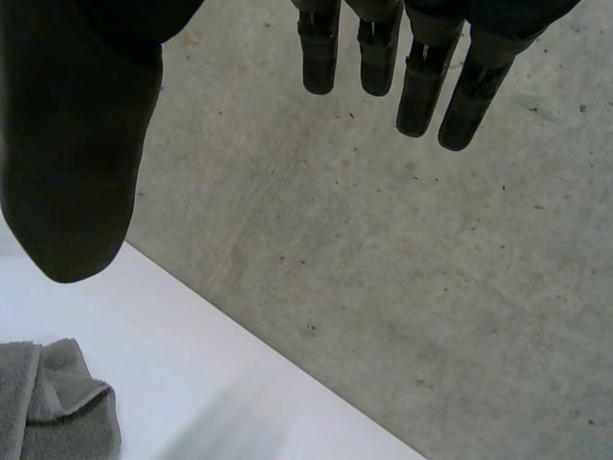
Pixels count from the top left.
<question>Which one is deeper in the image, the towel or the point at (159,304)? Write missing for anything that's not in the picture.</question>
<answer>the point at (159,304)</answer>
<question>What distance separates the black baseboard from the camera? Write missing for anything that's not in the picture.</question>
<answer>missing</answer>
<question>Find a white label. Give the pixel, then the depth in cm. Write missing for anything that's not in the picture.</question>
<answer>missing</answer>
